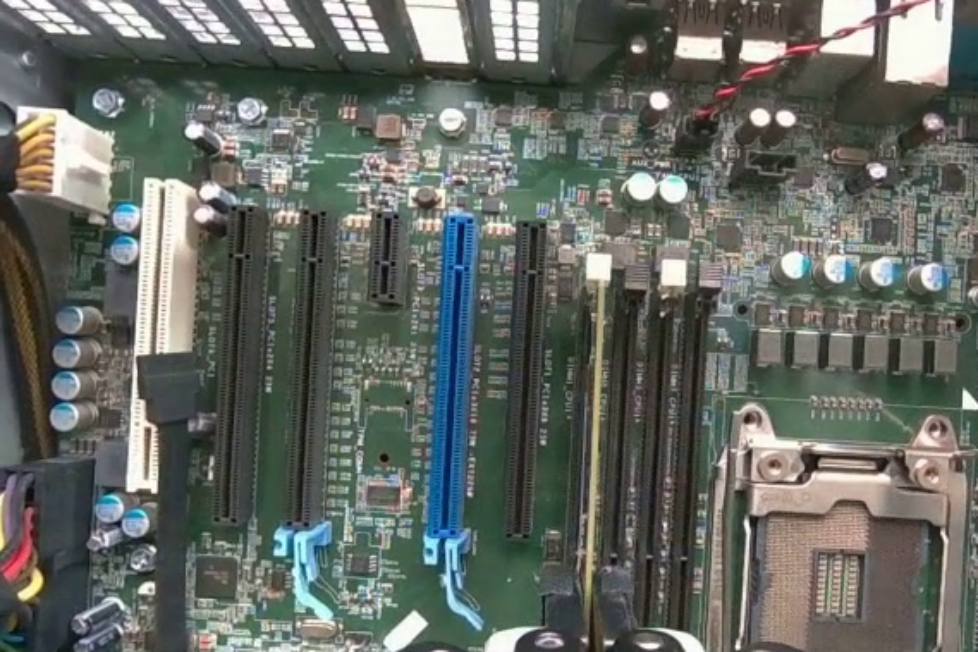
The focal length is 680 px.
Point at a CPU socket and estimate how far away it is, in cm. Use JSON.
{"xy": [851, 572], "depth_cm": 19.8}
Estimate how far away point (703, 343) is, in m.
0.196
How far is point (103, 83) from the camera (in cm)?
19.6
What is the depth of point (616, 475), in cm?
19.6
